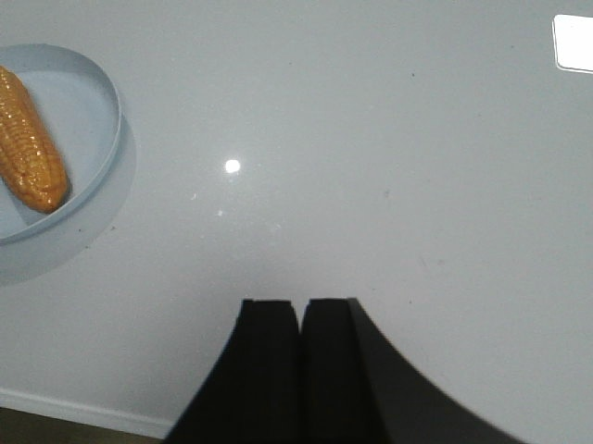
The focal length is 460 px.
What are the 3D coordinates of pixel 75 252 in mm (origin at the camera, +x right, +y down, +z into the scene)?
(-152, 29, 321)

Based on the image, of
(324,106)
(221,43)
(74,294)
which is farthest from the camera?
(221,43)

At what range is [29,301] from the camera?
30.7cm

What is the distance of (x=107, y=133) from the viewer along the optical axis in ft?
1.204

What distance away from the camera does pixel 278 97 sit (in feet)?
1.249

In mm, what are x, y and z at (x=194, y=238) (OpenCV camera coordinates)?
(-71, 19, 325)

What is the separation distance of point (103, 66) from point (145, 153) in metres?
0.104

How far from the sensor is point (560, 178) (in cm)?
34.0

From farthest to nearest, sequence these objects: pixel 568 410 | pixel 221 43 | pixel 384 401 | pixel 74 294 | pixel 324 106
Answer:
pixel 221 43 > pixel 324 106 > pixel 74 294 > pixel 568 410 > pixel 384 401

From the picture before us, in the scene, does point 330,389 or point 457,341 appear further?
point 457,341

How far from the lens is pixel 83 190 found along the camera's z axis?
323 mm

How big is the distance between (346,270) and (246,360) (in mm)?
231

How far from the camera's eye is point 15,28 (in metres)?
0.425

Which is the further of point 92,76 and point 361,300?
point 92,76

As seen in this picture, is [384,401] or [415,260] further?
[415,260]

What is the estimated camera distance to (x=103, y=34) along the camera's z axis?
41.8 cm

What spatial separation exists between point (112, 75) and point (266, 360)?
0.374 m

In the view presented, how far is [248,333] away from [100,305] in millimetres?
245

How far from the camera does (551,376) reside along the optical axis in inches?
11.00

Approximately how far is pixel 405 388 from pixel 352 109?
12.59 inches

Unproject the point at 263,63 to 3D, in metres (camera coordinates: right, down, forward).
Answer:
(-0.026, -0.129, 0.398)

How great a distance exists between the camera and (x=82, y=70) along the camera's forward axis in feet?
1.280

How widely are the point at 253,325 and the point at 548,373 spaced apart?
0.257m
